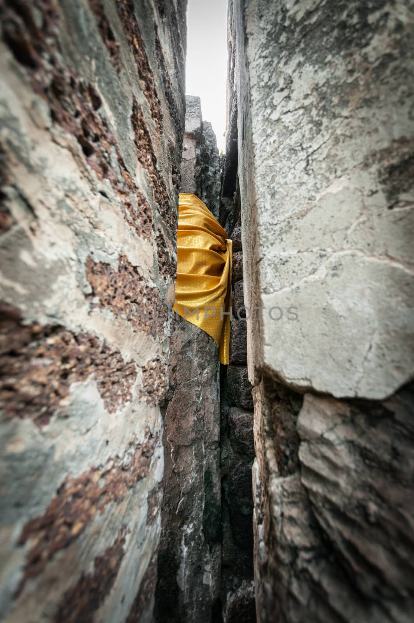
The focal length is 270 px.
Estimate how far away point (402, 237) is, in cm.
47.2
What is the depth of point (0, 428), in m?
0.36
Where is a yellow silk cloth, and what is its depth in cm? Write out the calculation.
Position in the image: (204, 271)
Edge pixels: (191, 194), (221, 363)
Size in pixels = sqrt((221 - 191)^2 + (363 - 194)^2) = 172 px
Physical size ≈ 81.2 cm
Depth = focal length * physical size / size in pixels = 270 * 81.2 / 172 = 127.5 cm
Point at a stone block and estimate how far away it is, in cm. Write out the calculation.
Position in the image: (242, 431)
Edge pixels: (237, 408), (246, 455)
Size in pixels = sqrt((246 - 237)^2 + (455 - 408)^2) = 48 px
Physical size ≈ 20.3 cm
Depth = focal length * physical size / size in pixels = 270 * 20.3 / 48 = 114.2 cm
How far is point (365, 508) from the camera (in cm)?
43.2
